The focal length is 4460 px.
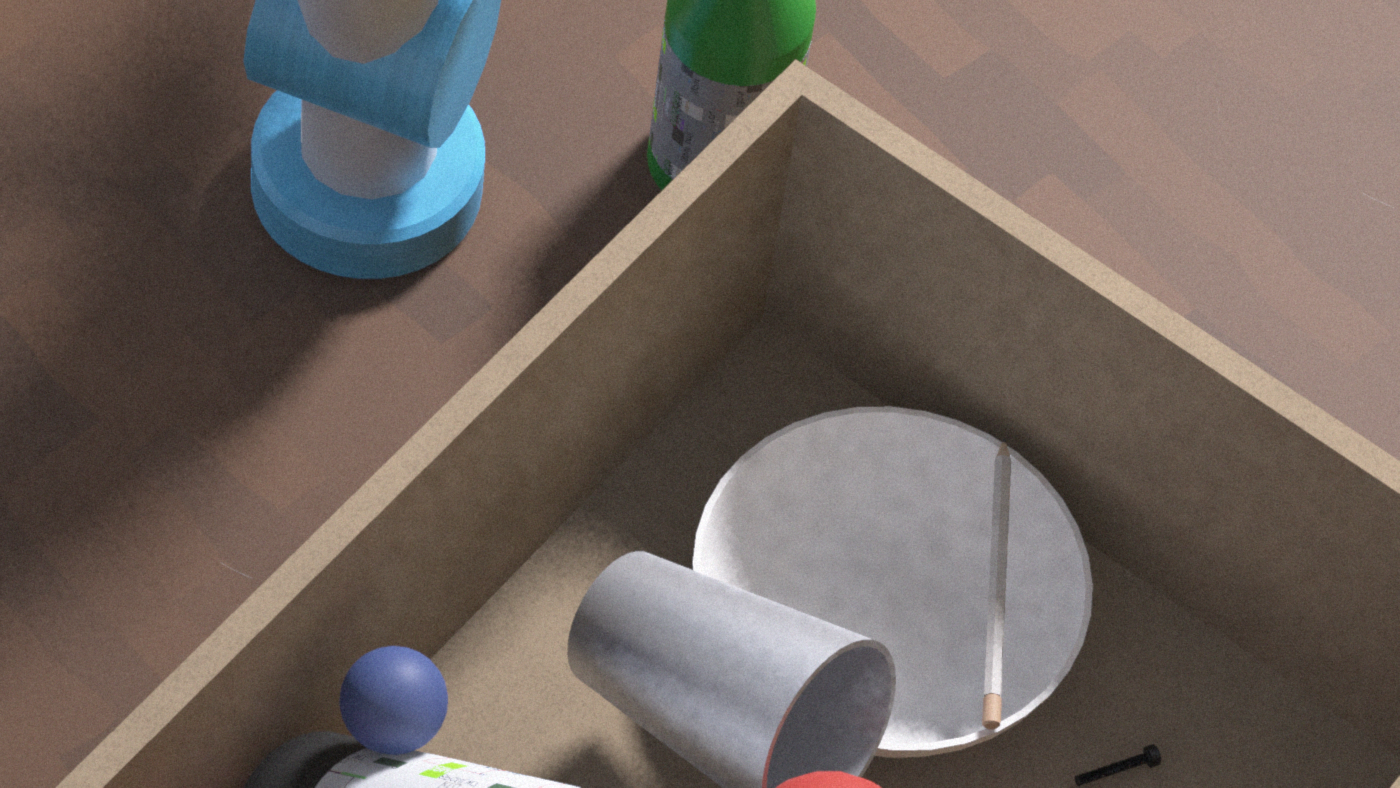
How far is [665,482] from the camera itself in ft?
6.440

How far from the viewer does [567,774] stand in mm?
1878

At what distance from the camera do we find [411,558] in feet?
5.929

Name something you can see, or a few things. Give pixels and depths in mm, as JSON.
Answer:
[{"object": "cup", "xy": [731, 674], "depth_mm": 1773}, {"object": "pencil", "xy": [997, 590], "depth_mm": 1877}]

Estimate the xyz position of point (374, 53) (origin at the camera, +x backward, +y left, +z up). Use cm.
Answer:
(-189.9, 13.9, 14.5)

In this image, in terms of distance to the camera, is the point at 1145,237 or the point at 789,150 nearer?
the point at 789,150

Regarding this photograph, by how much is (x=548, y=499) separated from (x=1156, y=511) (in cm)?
26.1

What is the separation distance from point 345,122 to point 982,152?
0.317 metres

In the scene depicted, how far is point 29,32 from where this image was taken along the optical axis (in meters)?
2.074

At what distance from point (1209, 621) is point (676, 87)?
0.335 metres

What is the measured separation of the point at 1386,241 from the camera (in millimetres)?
2075

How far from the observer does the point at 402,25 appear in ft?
6.182

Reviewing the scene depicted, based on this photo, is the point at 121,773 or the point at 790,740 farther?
the point at 790,740

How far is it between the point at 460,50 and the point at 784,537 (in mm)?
253

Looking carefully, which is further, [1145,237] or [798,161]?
[1145,237]

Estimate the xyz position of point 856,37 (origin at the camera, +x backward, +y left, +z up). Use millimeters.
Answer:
(-2115, -74, 169)

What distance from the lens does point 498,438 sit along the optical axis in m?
1.811

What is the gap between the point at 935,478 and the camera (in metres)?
1.950
